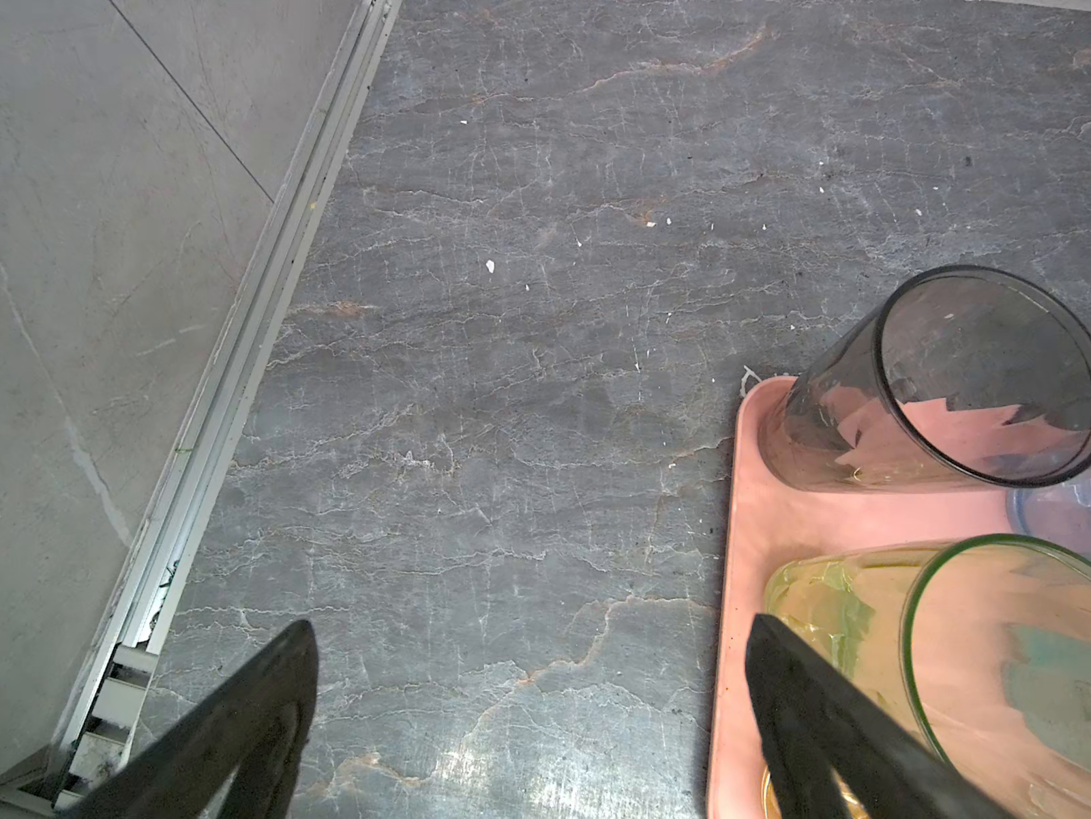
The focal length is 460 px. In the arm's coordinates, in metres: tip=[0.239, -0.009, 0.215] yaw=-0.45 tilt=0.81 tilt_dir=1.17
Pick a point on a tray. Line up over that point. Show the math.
Tray: at (786, 524)
Spot straight below the gripper: (547, 594)
Gap right in the image ≈ 0.153 m
Gap up in the image ≈ 0.038 m
Image right, in the arm's axes = (cos(yaw), sin(yaw)) = (cos(-0.45), sin(-0.45)) = (0.900, -0.435)
Image up, in the arm's axes = (-sin(yaw), cos(yaw)) = (0.435, 0.900)
Move = gap right · image right + gap up · image up = 0.153 · (0.900, -0.435) + 0.038 · (0.435, 0.900) = (0.154, -0.032) m
New position = tip + move = (0.239, -0.009) + (0.154, -0.032) = (0.393, -0.041) m
Distance to move = √(0.154² + (-0.032)²) = 0.157 m
Lined up to begin with (within 0.02 m)? 0.157 ≥ 0.02, so no
